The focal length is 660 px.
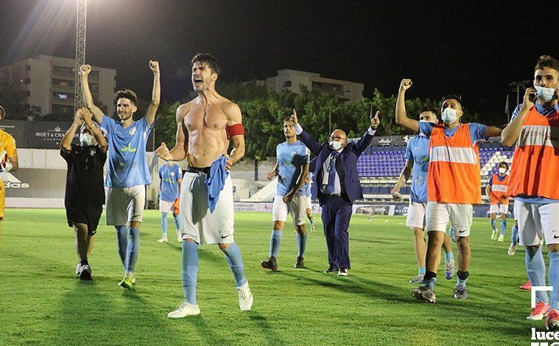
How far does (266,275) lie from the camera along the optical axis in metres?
9.73

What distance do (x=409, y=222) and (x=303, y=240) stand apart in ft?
7.81

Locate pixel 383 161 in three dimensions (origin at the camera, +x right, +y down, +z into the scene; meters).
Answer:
(7.66, -0.81, 48.41)

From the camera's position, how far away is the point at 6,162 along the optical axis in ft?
29.1

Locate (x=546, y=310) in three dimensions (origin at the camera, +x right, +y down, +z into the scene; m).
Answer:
(2.56, 1.32, 6.26)

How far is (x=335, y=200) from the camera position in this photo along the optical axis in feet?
33.7

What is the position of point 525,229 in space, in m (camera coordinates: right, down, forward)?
(2.25, 0.51, 5.98)

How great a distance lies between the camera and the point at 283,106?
7249cm

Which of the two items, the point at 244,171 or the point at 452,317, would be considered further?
the point at 244,171

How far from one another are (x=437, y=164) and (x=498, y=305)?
1679mm

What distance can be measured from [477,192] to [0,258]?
839 cm

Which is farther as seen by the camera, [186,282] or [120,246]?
[120,246]

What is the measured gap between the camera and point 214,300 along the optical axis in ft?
23.5

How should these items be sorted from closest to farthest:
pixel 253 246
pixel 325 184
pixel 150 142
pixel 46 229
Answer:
pixel 325 184 → pixel 253 246 → pixel 46 229 → pixel 150 142

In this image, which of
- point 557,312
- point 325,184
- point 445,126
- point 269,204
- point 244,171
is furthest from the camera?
point 244,171

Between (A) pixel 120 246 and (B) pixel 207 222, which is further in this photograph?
(A) pixel 120 246

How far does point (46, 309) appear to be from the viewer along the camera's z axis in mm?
6474

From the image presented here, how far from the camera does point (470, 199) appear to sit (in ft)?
23.4

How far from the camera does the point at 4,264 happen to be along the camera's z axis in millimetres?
10627

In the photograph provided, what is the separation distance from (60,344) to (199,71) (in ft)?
9.27

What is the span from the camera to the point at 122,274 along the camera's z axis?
956cm

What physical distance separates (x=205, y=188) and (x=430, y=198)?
2.53 m

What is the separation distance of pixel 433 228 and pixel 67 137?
4.89m
